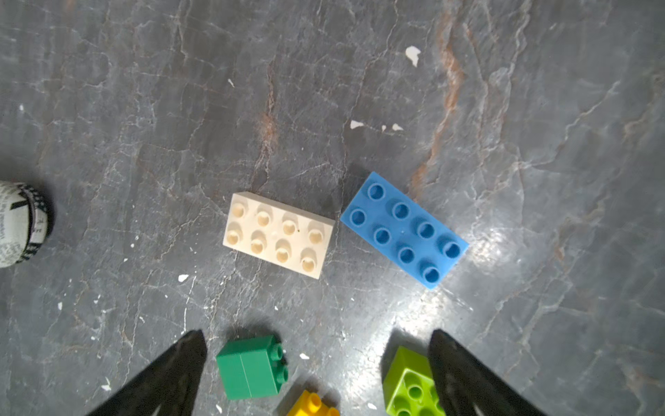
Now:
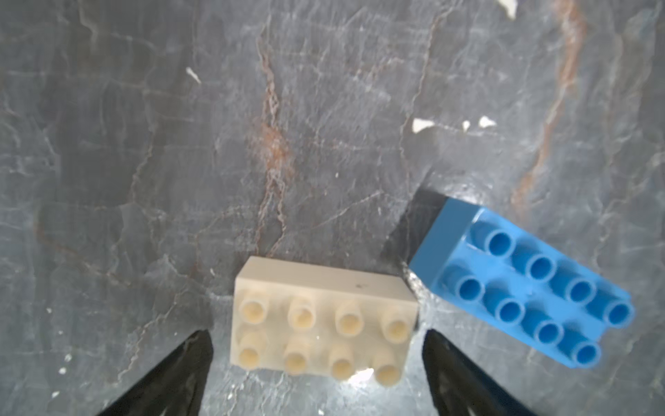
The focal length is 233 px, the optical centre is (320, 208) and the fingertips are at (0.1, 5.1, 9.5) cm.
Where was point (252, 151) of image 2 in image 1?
[256, 128]
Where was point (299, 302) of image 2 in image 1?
[263, 211]
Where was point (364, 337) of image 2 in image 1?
[297, 240]
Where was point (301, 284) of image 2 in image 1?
[267, 203]
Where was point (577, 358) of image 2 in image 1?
[426, 277]
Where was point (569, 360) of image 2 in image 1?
[422, 278]
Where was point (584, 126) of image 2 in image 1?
[463, 137]
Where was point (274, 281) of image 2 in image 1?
[253, 199]
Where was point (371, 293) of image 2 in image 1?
[305, 216]
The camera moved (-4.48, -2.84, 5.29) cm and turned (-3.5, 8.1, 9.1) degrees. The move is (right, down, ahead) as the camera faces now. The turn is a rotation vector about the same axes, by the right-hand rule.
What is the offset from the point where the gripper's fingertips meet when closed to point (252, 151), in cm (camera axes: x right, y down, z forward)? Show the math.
Same point in image 1: (256, 128)
Lens distortion: small
With the camera's turn undone = (256, 128) rotated by (3.5, -8.1, -9.1) degrees = (203, 122)
Disparity in x = 203 - 252 = -49 px
Pixels from centre = 203 - 320 = -117 px
Depth = (focal length × move right - pixels from centre × move ahead) / disparity = (233 × (-4.48) - (-117) × 5.29) / (-49) = (-1043.84 - (-618.93)) / (-49) = -424.91 / (-49) = 8.7 cm
Right of the camera ≈ -2.5 cm
Down from the camera ≈ -1.9 cm
From the fingertips = (right, down, depth) - fingertips = (-2.5, -1.9, 8.7) - (0.1, 5.1, 9.5) = (-2.6, -7.0, -0.8) cm
Between the fingers? no
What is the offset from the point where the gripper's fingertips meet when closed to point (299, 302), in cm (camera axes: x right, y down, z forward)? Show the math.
Same point in image 1: (263, 211)
Lens distortion: small
With the camera's turn undone = (263, 211) rotated by (3.5, -8.1, -9.1) degrees = (227, 209)
Disparity in y = 209 - 302 = -93 px
Pixels from centre = 209 - 208 = 1 px
Depth = (focal length × move down - pixels from centre × move ahead) / disparity = (233 × (-2.84) - 1 × 5.29) / (-93) = (-661.72 - 5.29) / (-93) = -667.01 / (-93) = 7.2 cm
Right of the camera ≈ -0.6 cm
Down from the camera ≈ 2.7 cm
From the fingertips = (right, down, depth) - fingertips = (-0.6, 2.7, 7.2) - (0.1, 5.1, 9.5) = (-0.7, -2.4, -2.3) cm
Between the fingers? no
